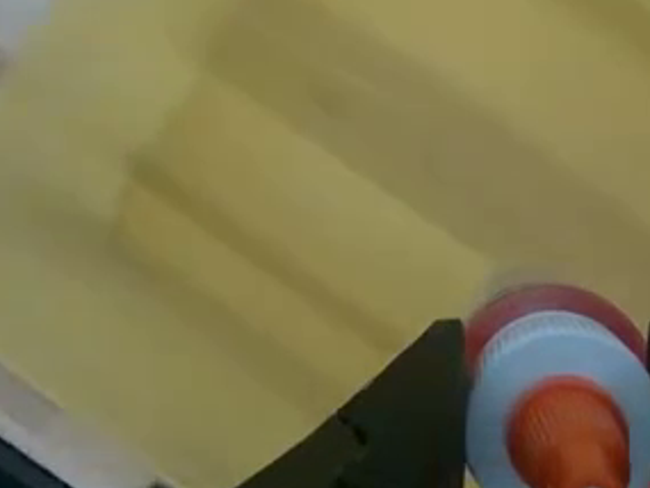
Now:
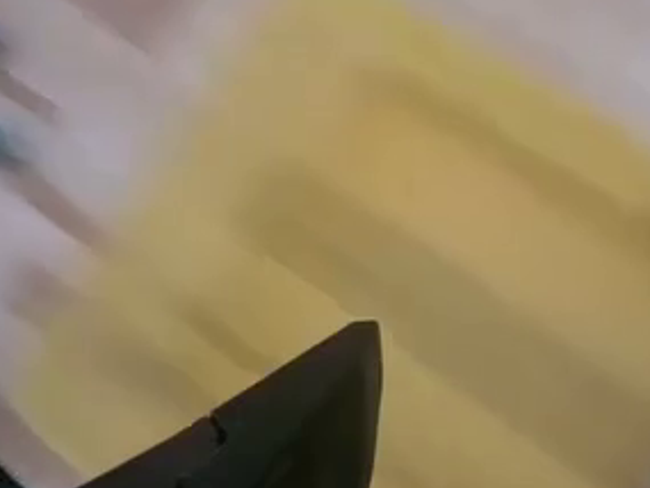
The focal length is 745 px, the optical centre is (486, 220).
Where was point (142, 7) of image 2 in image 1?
out of view
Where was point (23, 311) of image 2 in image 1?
out of view
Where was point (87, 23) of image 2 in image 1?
out of view
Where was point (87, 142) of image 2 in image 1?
out of view
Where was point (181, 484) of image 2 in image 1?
on the gripper
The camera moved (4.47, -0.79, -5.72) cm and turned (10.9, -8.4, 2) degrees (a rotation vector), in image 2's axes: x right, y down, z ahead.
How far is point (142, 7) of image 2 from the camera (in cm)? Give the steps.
Match in image 1: out of view, so can't triangulate
Estimated depth ≈ 34.5 cm
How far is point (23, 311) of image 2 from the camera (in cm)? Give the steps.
Match in image 1: out of view, so can't triangulate
Estimated depth ≈ 33.1 cm
